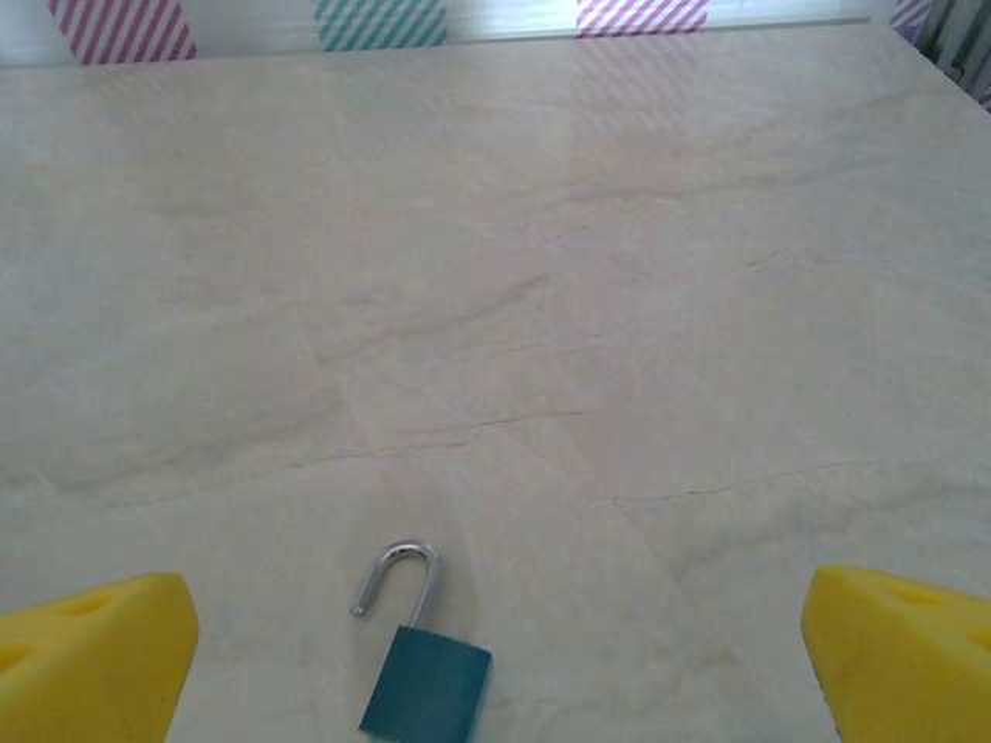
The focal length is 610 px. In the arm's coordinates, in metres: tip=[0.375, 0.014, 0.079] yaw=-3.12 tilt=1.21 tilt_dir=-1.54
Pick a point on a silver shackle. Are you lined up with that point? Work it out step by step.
Silver shackle: pixel (397, 576)
Going straight down, the gripper lands at: (507, 718)
Offset right in the picture ~ -0.030 m
Offset up in the picture ~ 0.035 m
Picture right, in the arm's axes = (cos(yaw), sin(yaw)) = (cos(-3.12), sin(-3.12)) = (-1.000, -0.022)
Picture up, in the arm's axes = (-sin(yaw), cos(yaw)) = (0.022, -1.000)
Move = offset right * picture right + offset up * picture up = -0.030 * (-1.000, -0.022) + 0.035 * (0.022, -1.000) = (0.031, -0.034) m
New position = tip + move = (0.375, 0.014) + (0.031, -0.034) = (0.406, -0.020) m
Length of the move = sqrt(0.031**2 + (-0.034)**2) = 0.046 m
Lined up (within 0.02 m)? 0.046 >= 0.02, so no
